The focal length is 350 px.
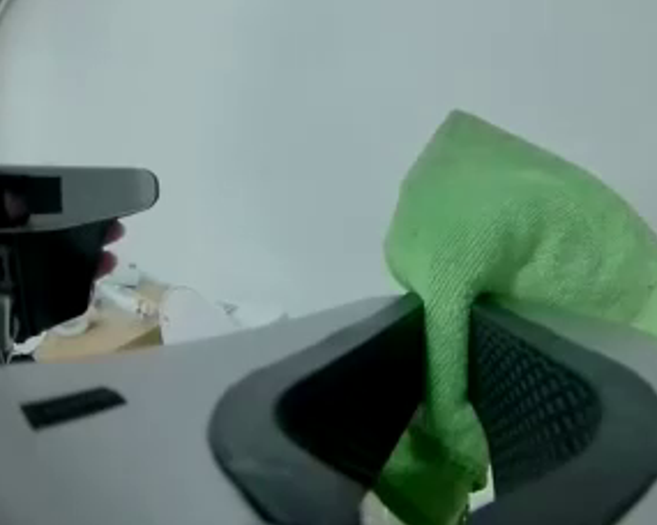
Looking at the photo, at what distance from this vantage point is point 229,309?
986mm

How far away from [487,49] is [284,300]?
2.730 feet

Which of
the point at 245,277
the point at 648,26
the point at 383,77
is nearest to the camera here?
the point at 648,26

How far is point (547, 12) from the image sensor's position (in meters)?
0.41

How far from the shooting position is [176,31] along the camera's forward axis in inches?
37.39

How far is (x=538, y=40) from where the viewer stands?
1.447 feet

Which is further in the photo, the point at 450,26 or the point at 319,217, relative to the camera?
the point at 319,217

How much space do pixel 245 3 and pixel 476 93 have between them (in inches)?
25.98

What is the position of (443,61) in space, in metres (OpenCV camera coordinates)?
(0.203, -0.375, 0.555)

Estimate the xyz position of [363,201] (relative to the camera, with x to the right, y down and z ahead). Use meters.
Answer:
(0.073, -0.133, 0.780)

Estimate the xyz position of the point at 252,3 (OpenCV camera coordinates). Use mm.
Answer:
(-243, -627, 756)

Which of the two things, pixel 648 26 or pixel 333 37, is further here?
pixel 333 37

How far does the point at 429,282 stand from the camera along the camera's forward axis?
0.10m

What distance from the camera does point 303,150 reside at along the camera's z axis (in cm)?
82.1

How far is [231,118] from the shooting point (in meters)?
0.92

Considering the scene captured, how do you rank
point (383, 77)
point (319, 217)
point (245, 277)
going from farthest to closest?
1. point (245, 277)
2. point (319, 217)
3. point (383, 77)

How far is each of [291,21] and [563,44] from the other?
0.62 meters

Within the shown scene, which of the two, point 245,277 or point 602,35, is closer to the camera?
point 602,35

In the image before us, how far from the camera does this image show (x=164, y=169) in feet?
3.86

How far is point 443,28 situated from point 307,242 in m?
0.60

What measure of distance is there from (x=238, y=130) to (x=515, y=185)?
936 millimetres

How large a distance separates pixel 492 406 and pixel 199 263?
1.20 meters

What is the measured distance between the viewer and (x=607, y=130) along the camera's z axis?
44.1cm
